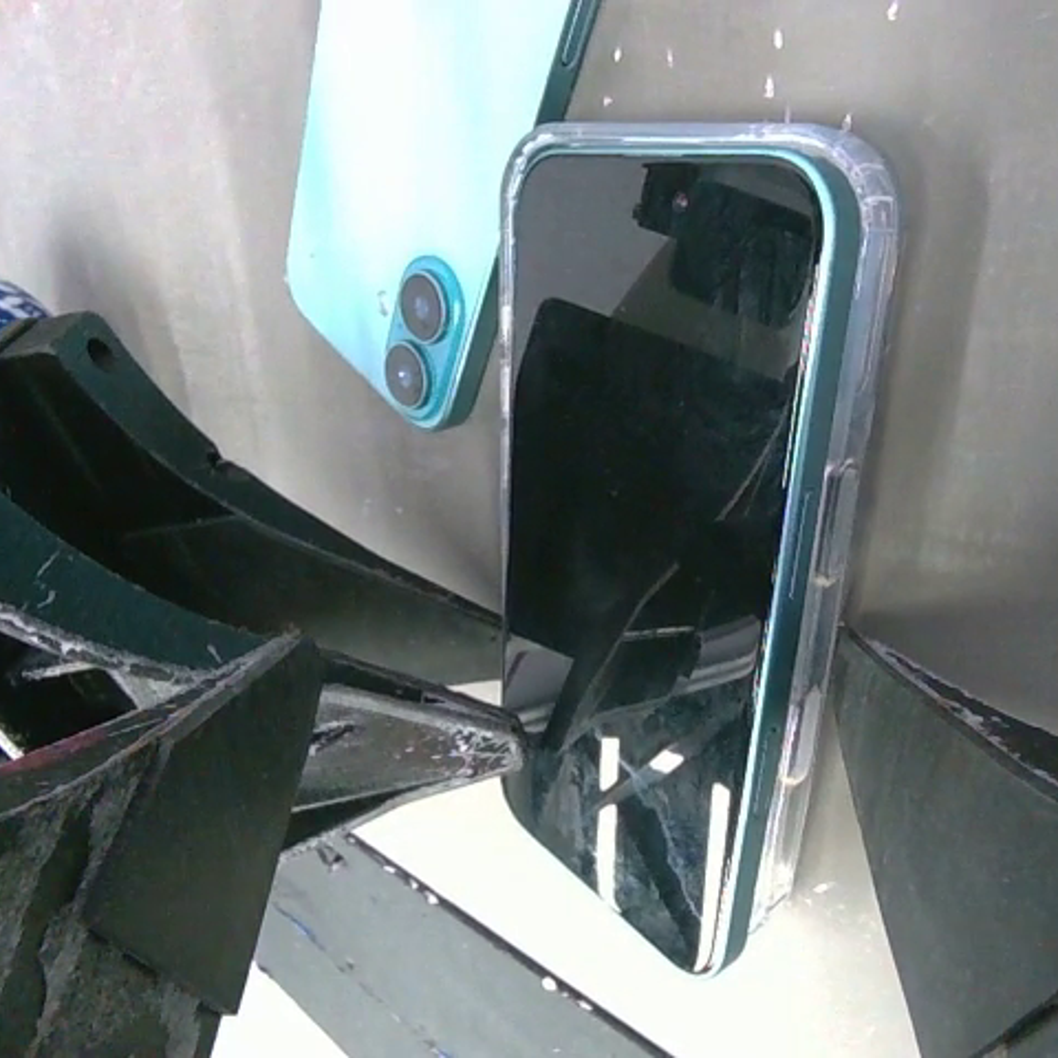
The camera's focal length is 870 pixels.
[request] What does the phone @ (697, 270) measure lengthwise? Round it. Answer in a sentence.
[reply] It measures roughly 6 inches.
